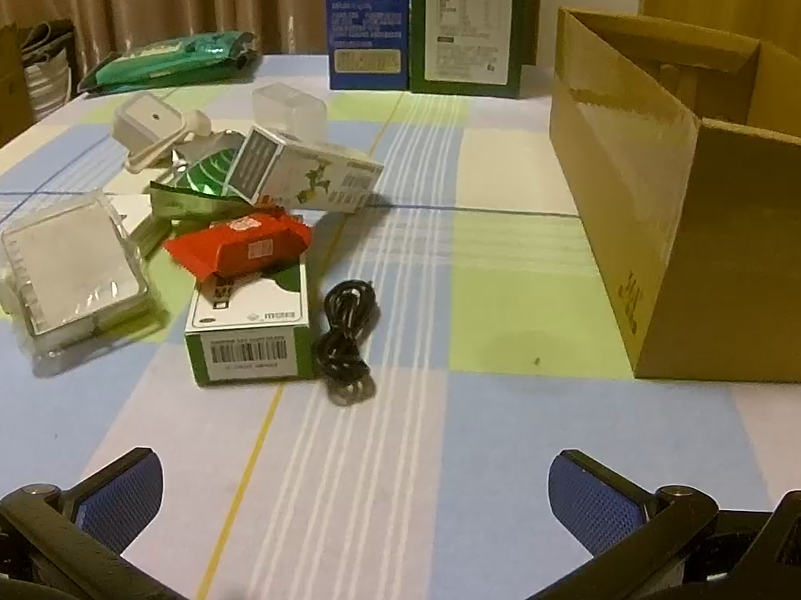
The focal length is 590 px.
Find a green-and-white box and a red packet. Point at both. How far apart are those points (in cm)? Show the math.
Green-and-white box: pixel (249, 324), depth ≈ 25.7 cm
Red packet: pixel (241, 246), depth ≈ 27.6 cm
Gap in the image plane ≈ 3.7 cm
Depth gap = 27.6 − 25.7 = 1.9 cm
Distance = √(gap in the image plane² + depth gap²) = √(3.7² + 1.9²) = 4.2 cm
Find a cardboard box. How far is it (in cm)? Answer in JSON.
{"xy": [776, 228], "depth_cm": 20.6}
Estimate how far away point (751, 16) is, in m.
0.639
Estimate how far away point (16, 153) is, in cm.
55.5
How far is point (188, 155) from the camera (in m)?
0.433
